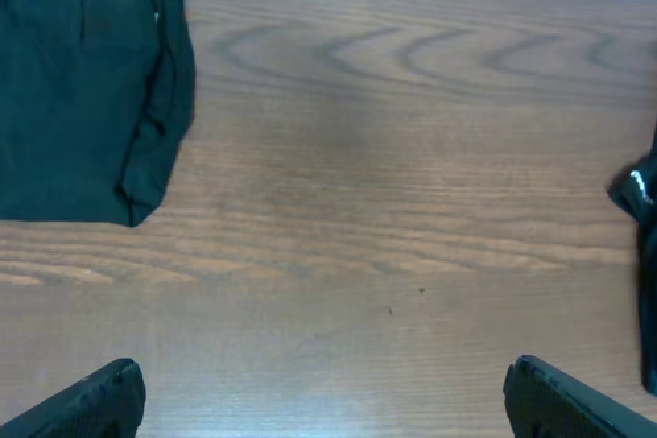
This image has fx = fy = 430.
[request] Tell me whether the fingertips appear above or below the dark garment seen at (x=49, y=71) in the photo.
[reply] Below.
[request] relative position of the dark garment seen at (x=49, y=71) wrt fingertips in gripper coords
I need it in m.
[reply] Left by 0.260 metres, up by 0.029 metres and forward by 0.351 metres.
